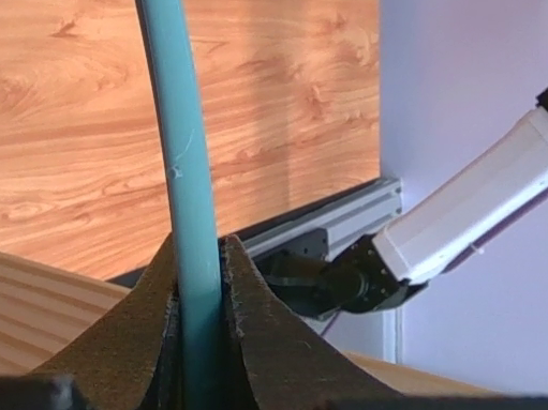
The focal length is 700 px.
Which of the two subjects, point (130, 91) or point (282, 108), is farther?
point (282, 108)

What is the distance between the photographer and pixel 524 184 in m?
0.598

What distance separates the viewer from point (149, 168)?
593mm

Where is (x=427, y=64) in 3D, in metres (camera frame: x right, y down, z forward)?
(0.197, -0.184, 0.918)

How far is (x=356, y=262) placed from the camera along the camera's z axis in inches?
26.43

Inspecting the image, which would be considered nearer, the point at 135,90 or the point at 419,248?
the point at 135,90

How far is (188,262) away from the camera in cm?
10.9

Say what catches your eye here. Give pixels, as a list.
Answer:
- teal hanger (154, 48)

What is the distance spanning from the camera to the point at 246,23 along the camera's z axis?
67.9 cm

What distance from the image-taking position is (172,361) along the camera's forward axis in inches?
3.25

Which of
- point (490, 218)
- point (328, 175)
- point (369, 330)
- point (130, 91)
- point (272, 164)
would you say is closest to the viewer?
point (130, 91)

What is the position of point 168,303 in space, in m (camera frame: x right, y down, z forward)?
(-0.016, 0.014, 0.102)

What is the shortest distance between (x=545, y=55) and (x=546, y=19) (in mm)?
41

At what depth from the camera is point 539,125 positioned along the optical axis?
58.6cm

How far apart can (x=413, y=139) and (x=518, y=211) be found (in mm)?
353

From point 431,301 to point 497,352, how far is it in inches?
4.10

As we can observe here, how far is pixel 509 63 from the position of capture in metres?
0.864

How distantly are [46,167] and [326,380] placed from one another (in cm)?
46.4
